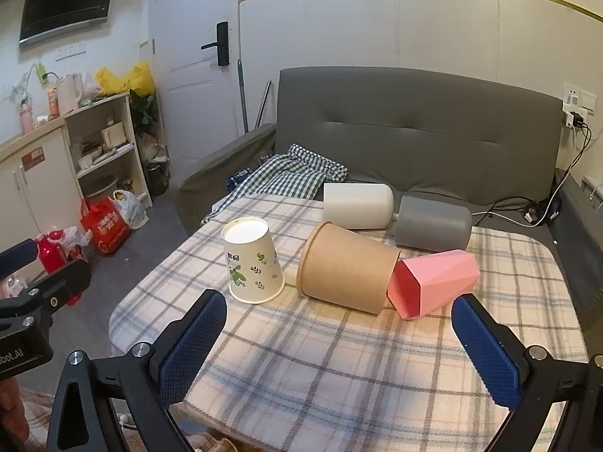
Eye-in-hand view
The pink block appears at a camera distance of 0.243 meters.
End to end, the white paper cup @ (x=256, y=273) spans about 0.101 meters.
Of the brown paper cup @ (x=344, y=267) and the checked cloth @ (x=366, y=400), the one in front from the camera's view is the checked cloth.
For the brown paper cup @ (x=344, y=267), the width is 0.087 meters.
